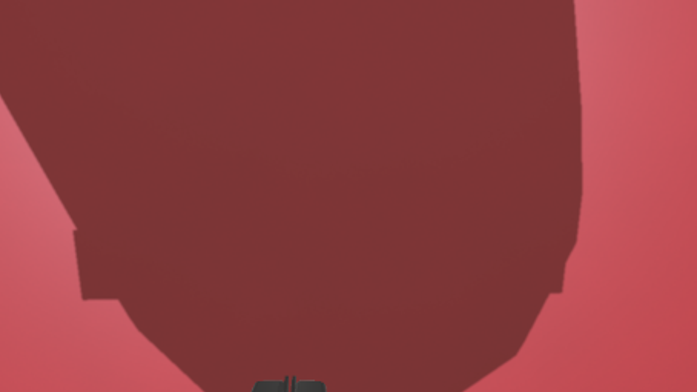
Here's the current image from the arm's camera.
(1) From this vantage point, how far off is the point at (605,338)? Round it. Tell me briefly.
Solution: About 19 cm.
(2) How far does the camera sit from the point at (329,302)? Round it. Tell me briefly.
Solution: Around 18 cm.
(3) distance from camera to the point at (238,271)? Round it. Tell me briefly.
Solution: 18 cm or so.
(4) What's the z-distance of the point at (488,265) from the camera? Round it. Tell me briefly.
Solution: Depth: 18 cm.
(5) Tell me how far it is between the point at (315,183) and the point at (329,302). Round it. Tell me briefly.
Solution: Close to 3 cm.
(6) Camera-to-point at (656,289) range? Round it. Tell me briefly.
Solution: 19 cm.
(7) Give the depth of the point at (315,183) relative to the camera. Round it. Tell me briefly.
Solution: 17 cm, roughly.
